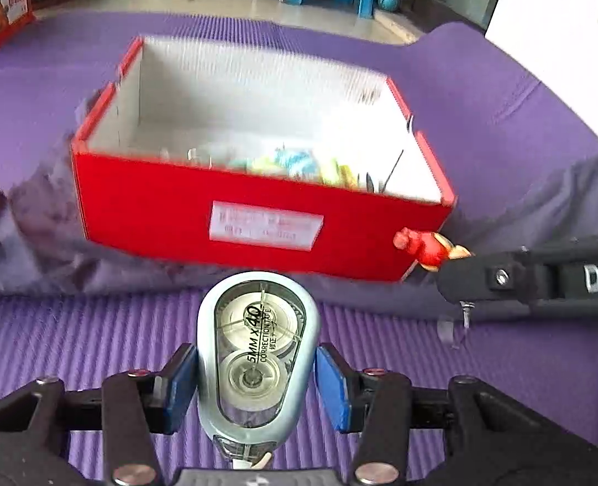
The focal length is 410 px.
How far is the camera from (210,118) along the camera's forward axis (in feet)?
1.48

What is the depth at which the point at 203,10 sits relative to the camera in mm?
1008

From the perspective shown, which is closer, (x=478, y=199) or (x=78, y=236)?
(x=78, y=236)

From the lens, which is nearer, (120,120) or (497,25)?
(120,120)

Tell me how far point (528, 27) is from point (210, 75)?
0.71 m

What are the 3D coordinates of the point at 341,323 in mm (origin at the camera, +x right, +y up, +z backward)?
(34, -64, -327)

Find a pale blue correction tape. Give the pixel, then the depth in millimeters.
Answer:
(257, 355), 142 millimeters

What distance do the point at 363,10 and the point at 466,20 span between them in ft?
1.45

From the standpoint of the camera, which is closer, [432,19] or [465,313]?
[465,313]

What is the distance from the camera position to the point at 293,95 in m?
0.44

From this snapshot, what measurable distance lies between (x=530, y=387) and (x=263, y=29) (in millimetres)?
915

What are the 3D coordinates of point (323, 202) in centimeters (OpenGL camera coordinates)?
(1.7, 2.8, -28.2)

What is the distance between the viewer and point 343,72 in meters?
0.42

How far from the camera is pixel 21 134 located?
416mm

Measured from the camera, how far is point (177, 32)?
787 millimetres

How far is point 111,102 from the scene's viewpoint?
11.57 inches

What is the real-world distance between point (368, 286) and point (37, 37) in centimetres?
84.6

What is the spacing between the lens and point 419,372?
1.016 ft
